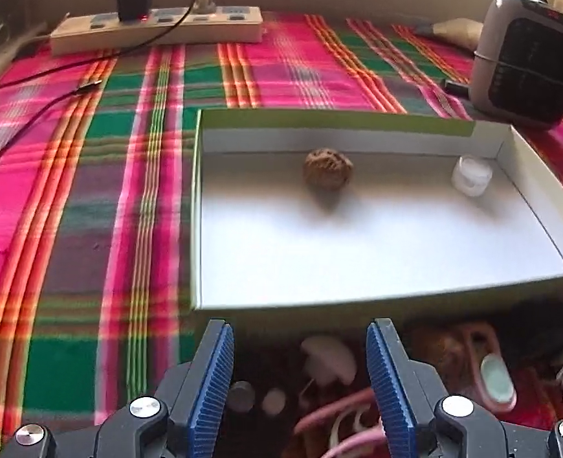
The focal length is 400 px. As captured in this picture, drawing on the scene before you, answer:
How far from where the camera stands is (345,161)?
232 millimetres

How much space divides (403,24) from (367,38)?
15.3 centimetres

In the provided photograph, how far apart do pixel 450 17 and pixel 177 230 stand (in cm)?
61.9

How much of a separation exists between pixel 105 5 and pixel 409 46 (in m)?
0.46

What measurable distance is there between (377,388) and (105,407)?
0.11 metres

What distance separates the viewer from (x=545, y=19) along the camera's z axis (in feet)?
0.89

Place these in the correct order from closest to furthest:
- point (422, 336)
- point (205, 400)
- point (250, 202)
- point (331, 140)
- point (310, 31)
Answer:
point (205, 400) < point (422, 336) < point (250, 202) < point (331, 140) < point (310, 31)

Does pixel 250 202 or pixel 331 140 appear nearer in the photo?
pixel 250 202

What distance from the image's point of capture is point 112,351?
16.3 cm

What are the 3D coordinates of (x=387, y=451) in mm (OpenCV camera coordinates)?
(43, 92, 142)

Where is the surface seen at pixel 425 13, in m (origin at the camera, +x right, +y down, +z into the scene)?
(0.238, -0.363, 0.567)

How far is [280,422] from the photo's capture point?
13.8 cm

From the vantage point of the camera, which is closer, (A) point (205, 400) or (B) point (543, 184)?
(A) point (205, 400)

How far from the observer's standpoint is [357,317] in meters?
0.16

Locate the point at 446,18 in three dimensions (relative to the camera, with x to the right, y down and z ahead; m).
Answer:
(0.281, -0.363, 0.574)

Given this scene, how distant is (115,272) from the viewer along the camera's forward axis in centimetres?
19.2

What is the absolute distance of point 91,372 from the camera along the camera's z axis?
0.507 ft

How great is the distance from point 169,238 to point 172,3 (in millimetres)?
473

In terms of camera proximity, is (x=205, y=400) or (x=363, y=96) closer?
(x=205, y=400)

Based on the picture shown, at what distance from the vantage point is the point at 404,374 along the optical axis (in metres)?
0.09

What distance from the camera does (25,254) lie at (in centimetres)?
19.2

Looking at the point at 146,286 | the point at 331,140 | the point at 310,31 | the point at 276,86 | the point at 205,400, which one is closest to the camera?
the point at 205,400

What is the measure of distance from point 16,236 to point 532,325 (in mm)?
289
